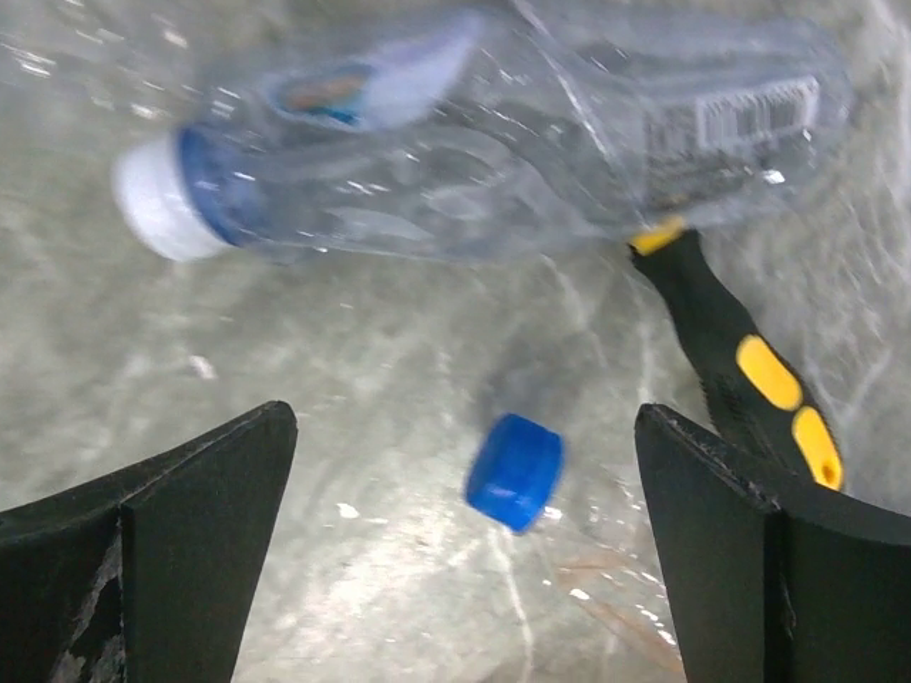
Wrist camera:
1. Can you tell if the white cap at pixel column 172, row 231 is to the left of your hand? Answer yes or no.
yes
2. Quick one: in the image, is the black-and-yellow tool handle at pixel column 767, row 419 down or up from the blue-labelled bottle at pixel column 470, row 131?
down
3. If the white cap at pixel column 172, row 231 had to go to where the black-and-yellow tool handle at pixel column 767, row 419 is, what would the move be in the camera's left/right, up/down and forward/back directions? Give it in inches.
right 6.2 inches, down 2.0 inches, forward 1.1 inches
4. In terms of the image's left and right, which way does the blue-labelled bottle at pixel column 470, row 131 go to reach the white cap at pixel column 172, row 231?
left
